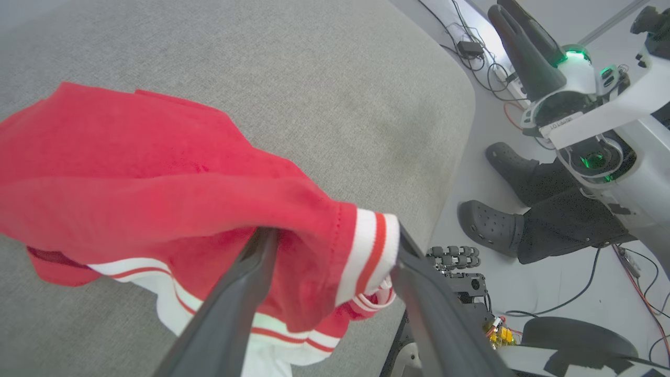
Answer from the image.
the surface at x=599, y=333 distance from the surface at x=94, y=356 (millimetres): 436
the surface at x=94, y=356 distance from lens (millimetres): 158
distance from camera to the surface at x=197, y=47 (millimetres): 268
